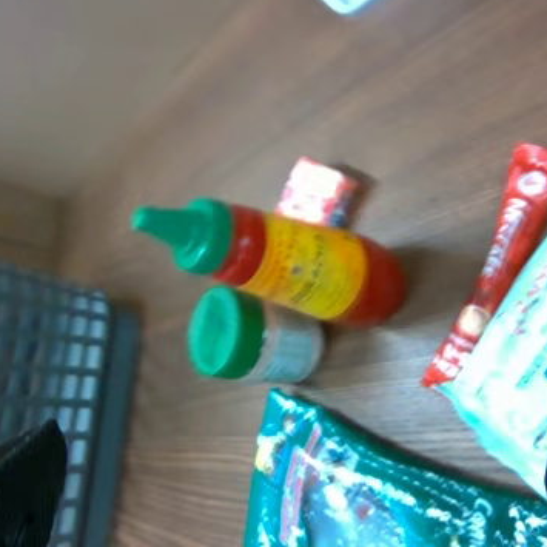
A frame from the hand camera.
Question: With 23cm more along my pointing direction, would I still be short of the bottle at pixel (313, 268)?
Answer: no

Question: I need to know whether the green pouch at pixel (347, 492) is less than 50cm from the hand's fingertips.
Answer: yes

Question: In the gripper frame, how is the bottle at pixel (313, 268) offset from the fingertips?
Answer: right 0.3cm, then down 4.7cm, then forward 18.7cm

